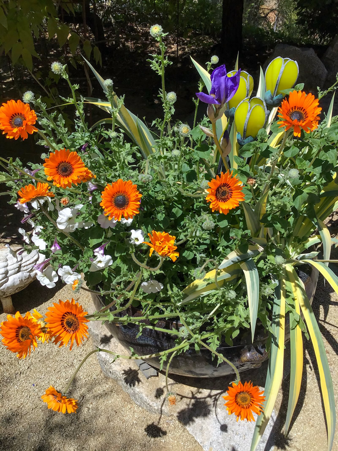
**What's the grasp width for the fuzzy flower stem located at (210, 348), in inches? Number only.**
0.2

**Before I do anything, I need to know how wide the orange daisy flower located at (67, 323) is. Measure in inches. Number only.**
2.8

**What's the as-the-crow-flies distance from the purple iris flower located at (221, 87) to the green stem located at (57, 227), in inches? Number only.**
15.5

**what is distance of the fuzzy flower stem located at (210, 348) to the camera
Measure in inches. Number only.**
40.2

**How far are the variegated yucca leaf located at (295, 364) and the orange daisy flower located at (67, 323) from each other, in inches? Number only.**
19.8

